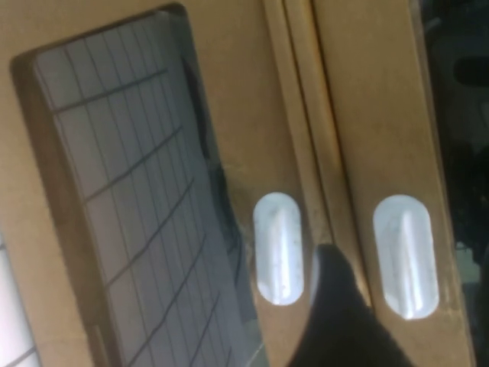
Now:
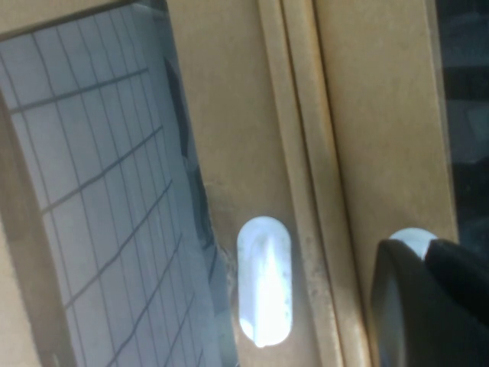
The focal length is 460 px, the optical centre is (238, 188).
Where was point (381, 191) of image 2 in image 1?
[376, 165]
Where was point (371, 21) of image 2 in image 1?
[361, 18]
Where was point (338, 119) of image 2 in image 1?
[336, 104]
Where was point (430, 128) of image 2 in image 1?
[416, 108]
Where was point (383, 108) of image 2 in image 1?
[375, 93]
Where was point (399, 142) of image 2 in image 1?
[389, 122]
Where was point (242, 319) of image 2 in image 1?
[260, 283]
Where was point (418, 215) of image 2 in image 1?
[409, 184]
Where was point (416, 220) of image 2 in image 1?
[408, 189]
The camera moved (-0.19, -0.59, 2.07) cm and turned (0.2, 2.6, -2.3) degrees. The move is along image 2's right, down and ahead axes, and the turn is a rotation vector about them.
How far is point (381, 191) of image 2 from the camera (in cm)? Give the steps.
In image 1: (376, 165)
Lens distortion: small
Corrected for the turn = (376, 165) rotated by (-0.2, -2.6, 2.3) degrees = (354, 172)
Parallax in x = 354 − 381 = -27 px
Pixels from centre = 354 − 238 = 116 px
Depth = (focal length × move right − pixels from centre × move ahead) / parallax = (460 × (-0.19) − 116 × 2.07) / (-27) = (-87.4 − 240.12) / (-27) = -327.52 / (-27) = 12.1 cm
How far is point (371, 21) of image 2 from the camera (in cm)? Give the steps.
In image 1: (361, 18)
Lens distortion: small
Corrected for the turn = (361, 18) rotated by (-0.2, -2.6, 2.3) degrees = (345, 26)
Parallax in x = 345 − 371 = -26 px
Pixels from centre = 345 − 238 = 107 px
Depth = (focal length × move right − pixels from centre × move ahead) / parallax = (460 × (-0.19) − 107 × 2.07) / (-26) = (-87.4 − 221.49) / (-26) = -308.89 / (-26) = 11.9 cm
